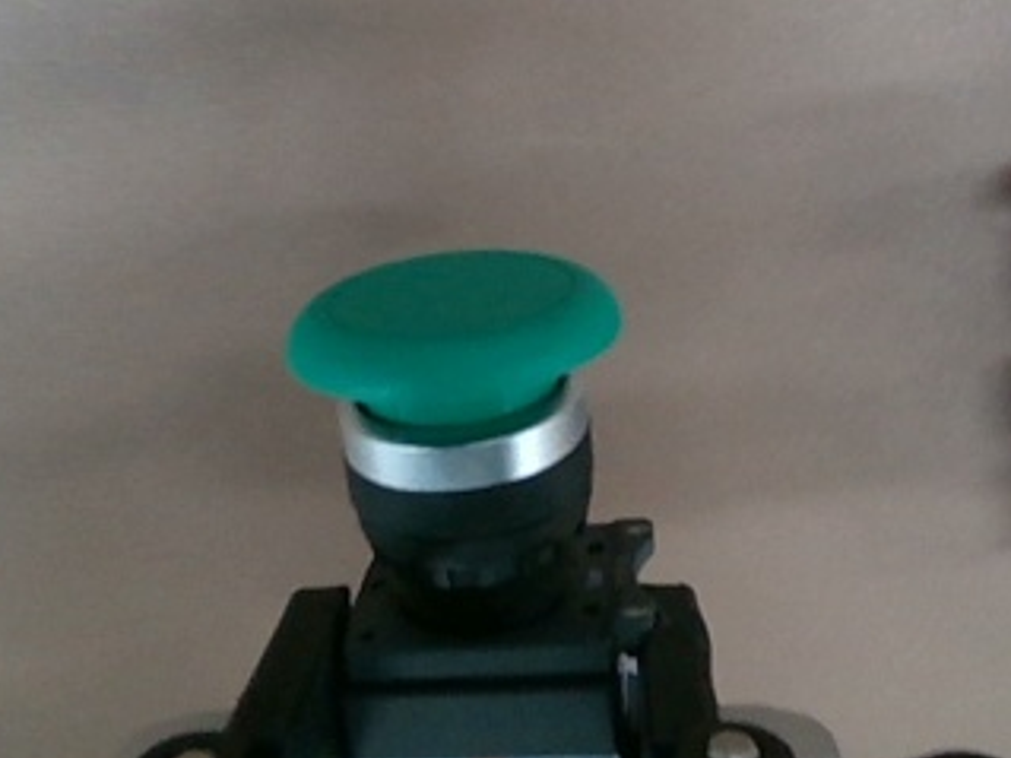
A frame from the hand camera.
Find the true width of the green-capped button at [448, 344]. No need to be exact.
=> 36 mm
